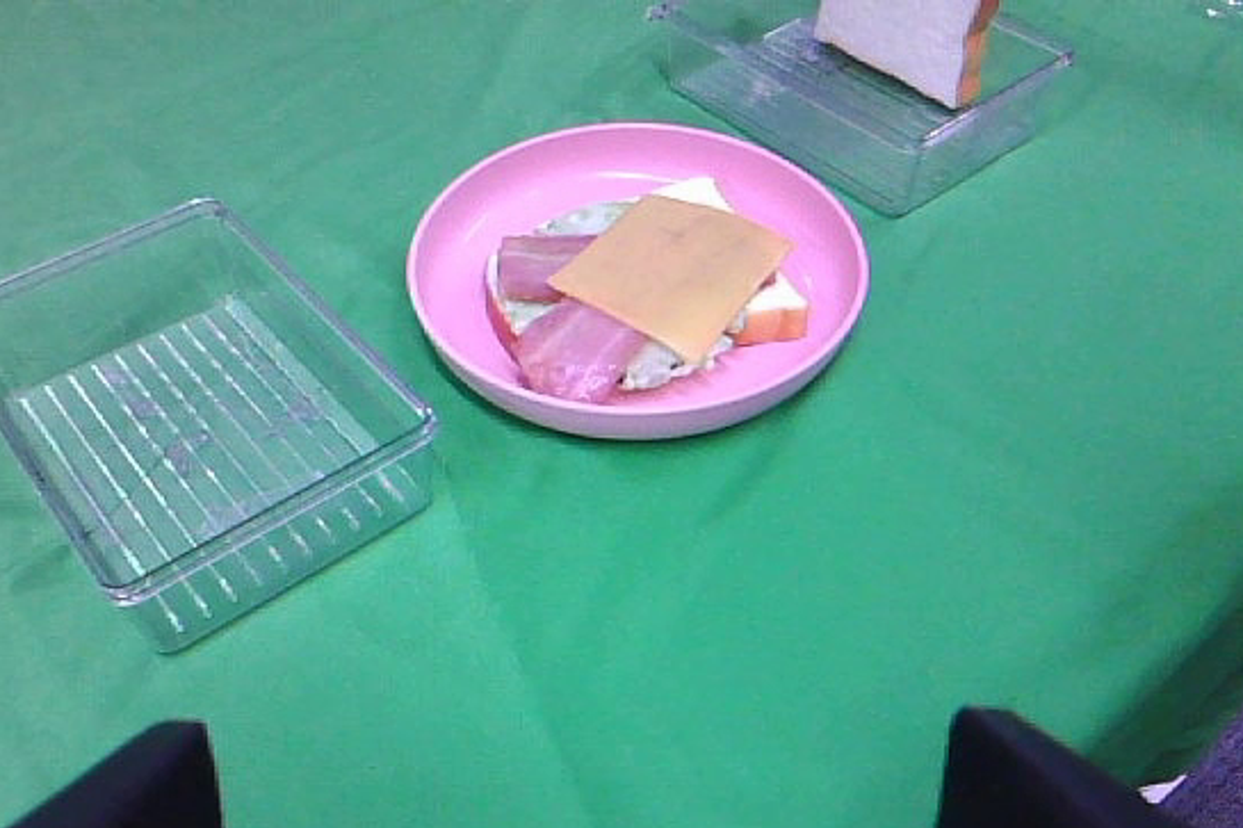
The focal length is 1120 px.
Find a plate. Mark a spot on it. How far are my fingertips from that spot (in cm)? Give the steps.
Where the fingertips would meet: at (574, 793), depth ≈ 12.1 cm
Plate: at (537, 181), depth ≈ 57.8 cm
Ahead = object depth − fingertip depth = 57.8 − 12.1 = 45.7 cm
Right of the fingertips ≈ -2.0 cm
Down from the fingertips ≈ -19.4 cm
Straight-line distance = √(ahead² + right² + down²) = √(45.7² + (-2.0)² + (-19.4)²) = 49.7 cm
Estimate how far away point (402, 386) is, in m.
0.441
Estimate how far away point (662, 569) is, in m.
0.442
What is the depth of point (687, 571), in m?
0.441
